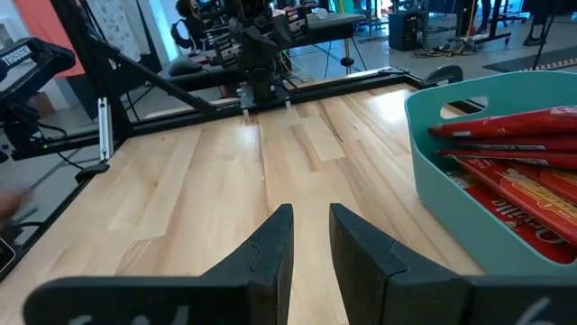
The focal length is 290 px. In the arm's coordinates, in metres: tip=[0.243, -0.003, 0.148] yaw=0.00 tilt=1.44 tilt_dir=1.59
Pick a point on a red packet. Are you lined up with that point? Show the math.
Red packet: pixel (527, 228)
Where the gripper would land if it went straight down: below the image
Offset right in the image ≈ 0.159 m
Offset up in the image ≈ 0.085 m
Image right, in the arm's axes = (cos(yaw), sin(yaw)) = (cos(0.00), sin(0.00)) = (1.000, 0.000)
Image up, in the arm's axes = (-sin(yaw), cos(yaw)) = (0.000, 1.000)
Move = offset right * image right + offset up * image up = 0.159 * (1.000, 0.000) + 0.085 * (0.000, 1.000) = (0.159, 0.085) m
Target = tip + move = (0.243, -0.003) + (0.159, 0.085) = (0.402, 0.082) m
Distance to move = sqrt(0.159^2 + 0.085^2) = 0.180 m
Lined up (within 0.02 m)? 0.180 >= 0.02, so no
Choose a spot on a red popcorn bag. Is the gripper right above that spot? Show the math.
Red popcorn bag: pixel (552, 121)
Where the gripper would land if it went straight down: below the image
Offset right in the image ≈ 0.193 m
Offset up in the image ≈ 0.130 m
Image right, in the arm's axes = (cos(yaw), sin(yaw)) = (cos(0.00), sin(0.00)) = (1.000, 0.000)
Image up, in the arm's axes = (-sin(yaw), cos(yaw)) = (0.000, 1.000)
Move = offset right * image right + offset up * image up = 0.193 * (1.000, 0.000) + 0.130 * (0.000, 1.000) = (0.193, 0.130) m
Target = tip + move = (0.243, -0.003) + (0.193, 0.130) = (0.436, 0.127) m
Distance to move = sqrt(0.193^2 + 0.130^2) = 0.233 m
Lined up (within 0.02 m)? 0.233 >= 0.02, so no
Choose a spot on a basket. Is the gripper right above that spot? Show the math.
Basket: pixel (517, 91)
Where the gripper would land if it went straight down: below the image
Offset right in the image ≈ 0.255 m
Offset up in the image ≈ 0.254 m
Image right, in the arm's axes = (cos(yaw), sin(yaw)) = (cos(0.00), sin(0.00)) = (1.000, 0.000)
Image up, in the arm's axes = (-sin(yaw), cos(yaw)) = (0.000, 1.000)
Move = offset right * image right + offset up * image up = 0.255 * (1.000, 0.000) + 0.254 * (0.000, 1.000) = (0.255, 0.254) m
Target = tip + move = (0.243, -0.003) + (0.255, 0.254) = (0.498, 0.251) m
Distance to move = sqrt(0.255^2 + 0.254^2) = 0.360 m
Lined up (within 0.02 m)? 0.360 >= 0.02, so no
